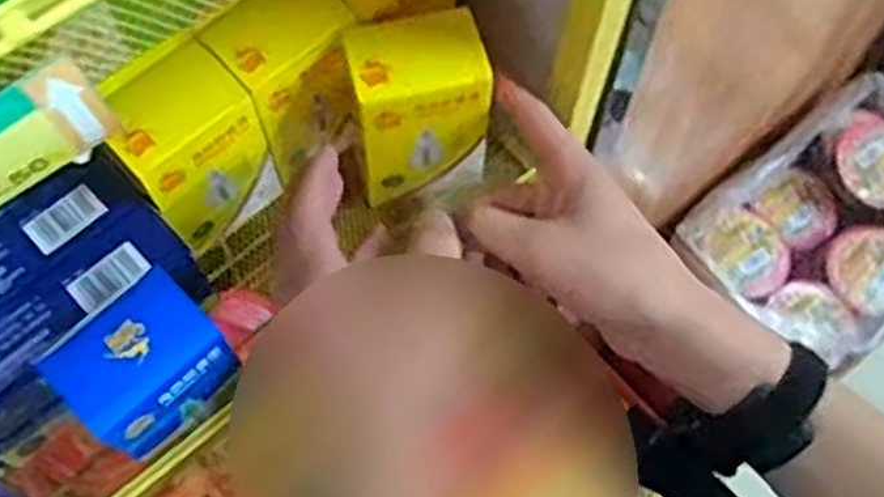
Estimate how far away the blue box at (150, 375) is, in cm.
44.0
